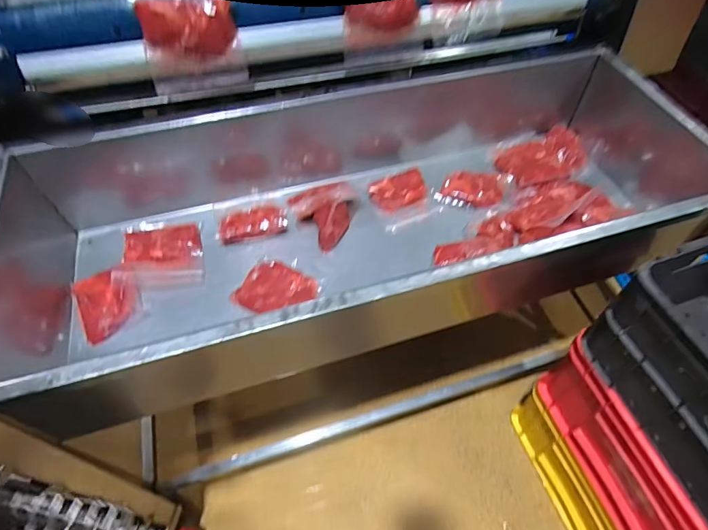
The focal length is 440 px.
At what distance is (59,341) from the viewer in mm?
858

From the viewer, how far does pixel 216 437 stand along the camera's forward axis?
4.154 feet

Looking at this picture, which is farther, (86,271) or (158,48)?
(86,271)

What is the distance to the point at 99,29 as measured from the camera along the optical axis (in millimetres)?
772

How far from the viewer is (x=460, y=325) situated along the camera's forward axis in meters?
1.384

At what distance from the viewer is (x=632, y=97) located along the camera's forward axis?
3.664 feet

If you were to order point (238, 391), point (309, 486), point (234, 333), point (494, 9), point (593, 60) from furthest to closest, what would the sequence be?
point (238, 391) → point (309, 486) → point (593, 60) → point (494, 9) → point (234, 333)

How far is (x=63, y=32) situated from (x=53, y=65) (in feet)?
0.189

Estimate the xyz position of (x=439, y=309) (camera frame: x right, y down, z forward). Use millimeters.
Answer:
(276, 144, 1388)

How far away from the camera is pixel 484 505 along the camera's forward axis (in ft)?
3.696

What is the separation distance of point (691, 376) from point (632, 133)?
0.789 metres

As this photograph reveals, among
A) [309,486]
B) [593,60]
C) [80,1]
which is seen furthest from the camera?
[309,486]

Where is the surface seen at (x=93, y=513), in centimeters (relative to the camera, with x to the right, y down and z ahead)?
(-32.1, 30.8, 56.7)

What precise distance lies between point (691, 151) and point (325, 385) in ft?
3.873

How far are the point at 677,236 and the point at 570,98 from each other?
44.1cm

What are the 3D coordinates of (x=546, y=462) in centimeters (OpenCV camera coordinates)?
(50.2, 51.4, 110.6)

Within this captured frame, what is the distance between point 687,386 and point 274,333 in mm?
1060

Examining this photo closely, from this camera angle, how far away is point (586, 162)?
3.719 ft

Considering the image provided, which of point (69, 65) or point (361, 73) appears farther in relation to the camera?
point (361, 73)

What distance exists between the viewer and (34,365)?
797mm

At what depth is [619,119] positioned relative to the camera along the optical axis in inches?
45.75

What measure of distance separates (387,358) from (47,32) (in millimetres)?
1130

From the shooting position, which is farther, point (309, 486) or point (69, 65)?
point (309, 486)
